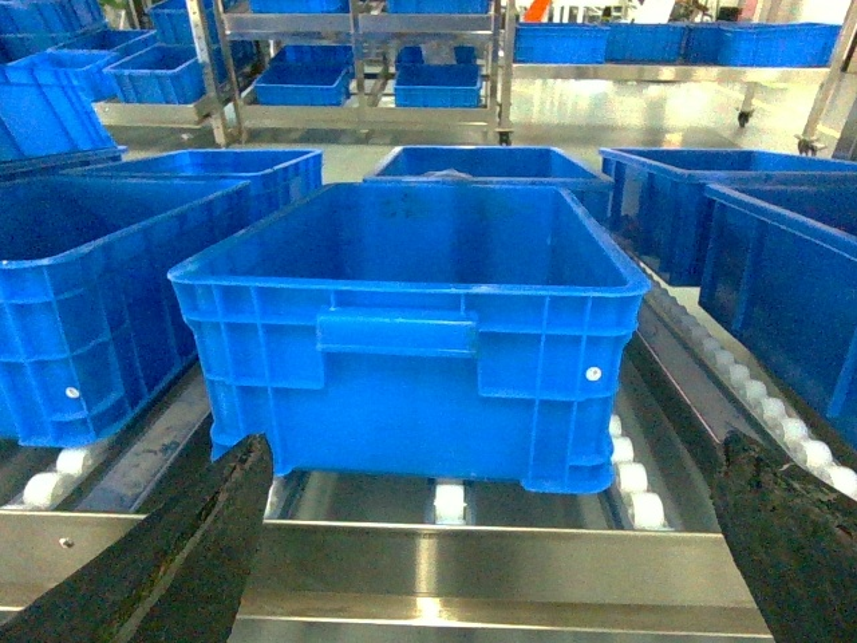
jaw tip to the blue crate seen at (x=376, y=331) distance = 23.8 centimetres
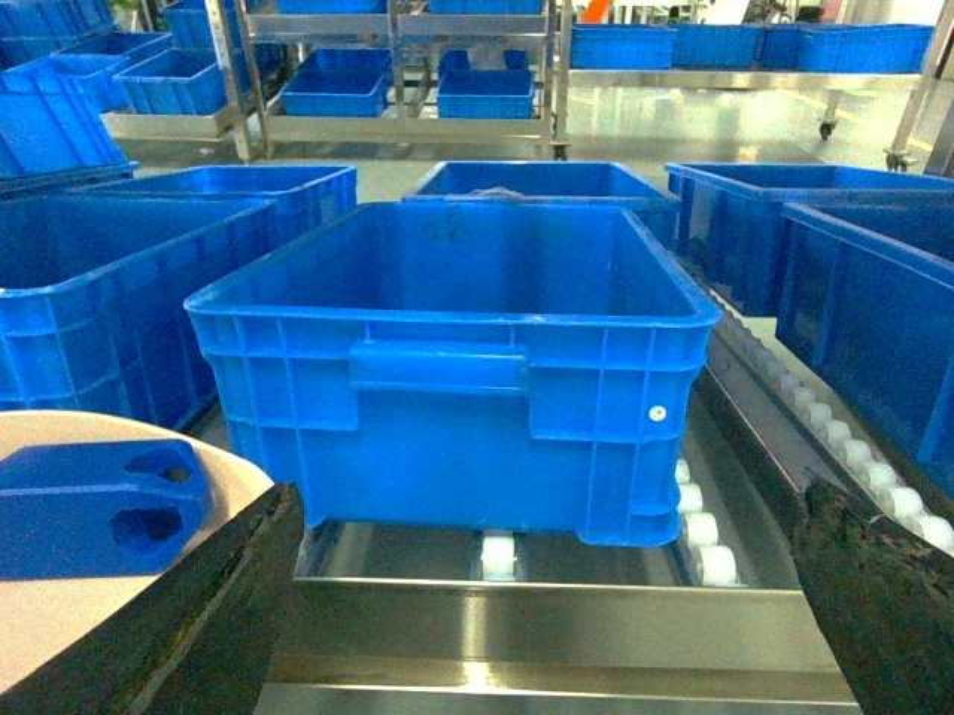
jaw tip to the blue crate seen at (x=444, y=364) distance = 23.4 centimetres
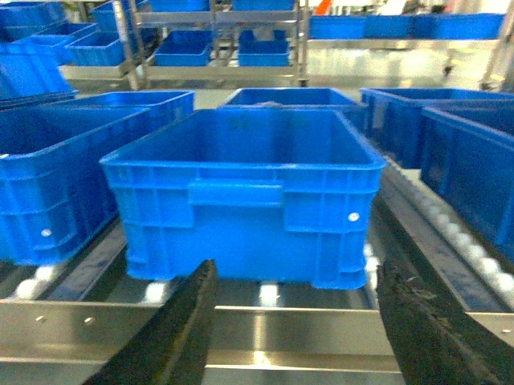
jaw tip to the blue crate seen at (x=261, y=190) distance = 23.5 centimetres
